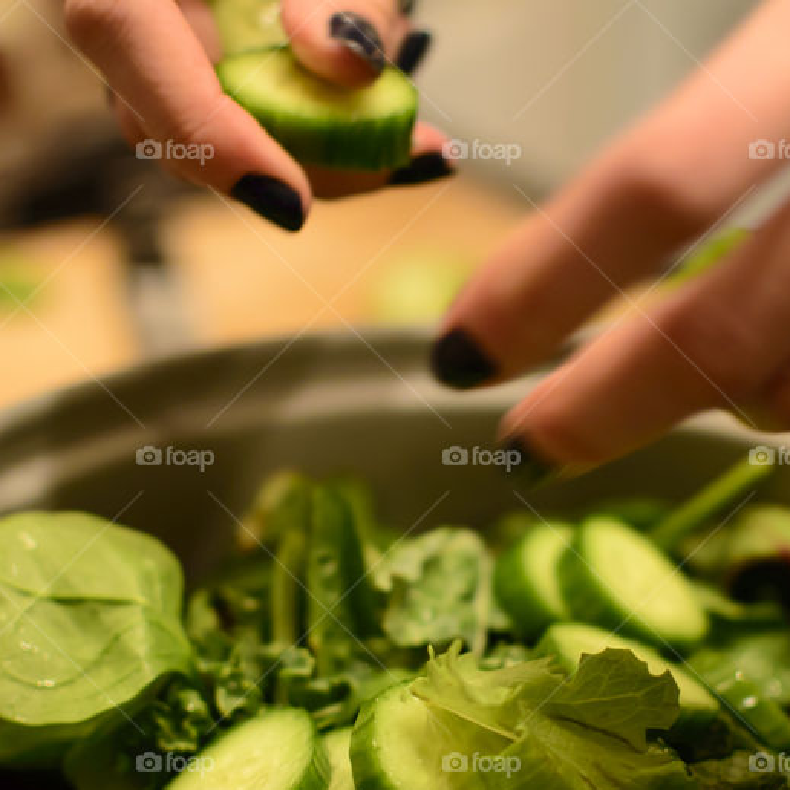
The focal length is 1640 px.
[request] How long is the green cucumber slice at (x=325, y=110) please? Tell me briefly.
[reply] close to 40 millimeters
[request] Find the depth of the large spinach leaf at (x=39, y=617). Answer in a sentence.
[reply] The large spinach leaf at (x=39, y=617) sits about 333 millimeters away.
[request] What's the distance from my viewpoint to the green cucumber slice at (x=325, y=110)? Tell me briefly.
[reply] 319 millimeters from the camera.
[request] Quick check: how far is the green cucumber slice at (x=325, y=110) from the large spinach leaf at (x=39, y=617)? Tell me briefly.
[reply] Around 117 millimeters, point to point.
